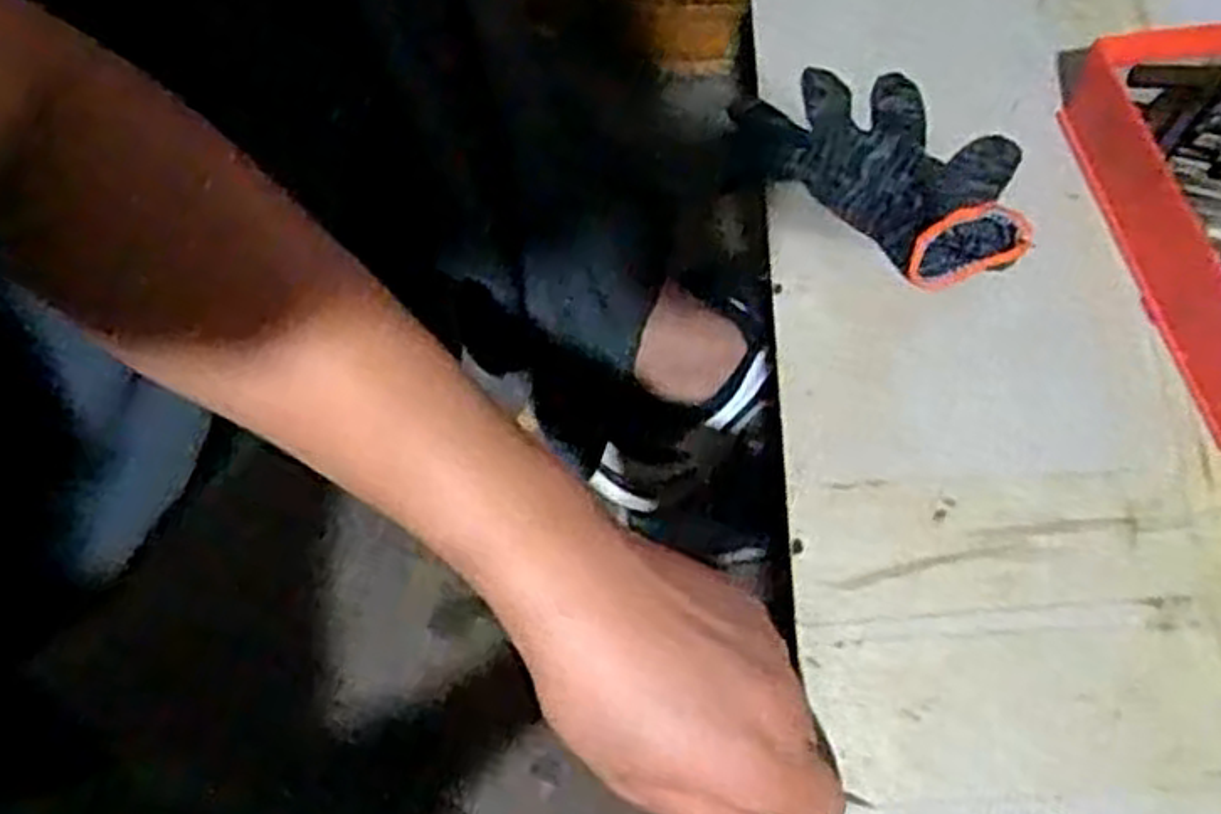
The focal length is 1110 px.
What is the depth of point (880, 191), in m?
0.534
